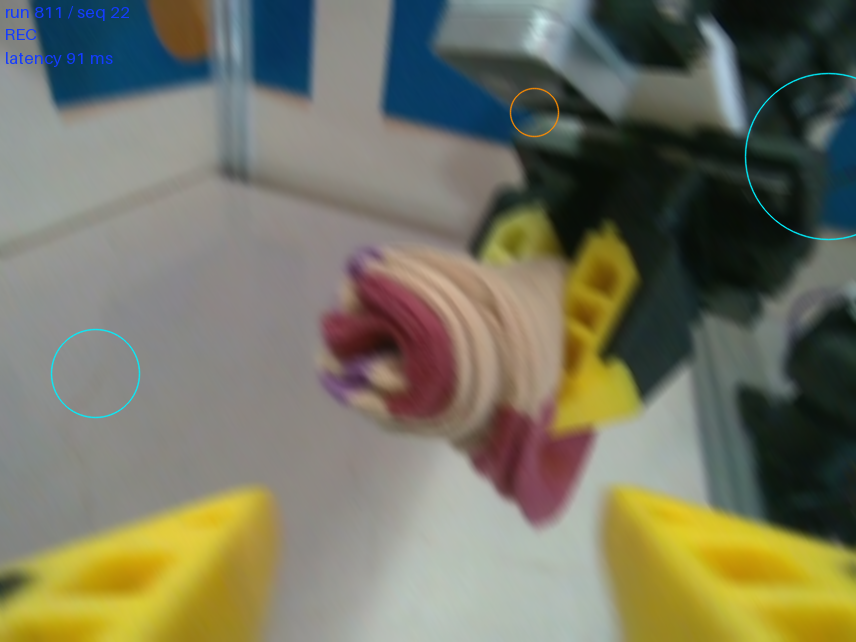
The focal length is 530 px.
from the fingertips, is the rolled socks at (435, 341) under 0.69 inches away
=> No.
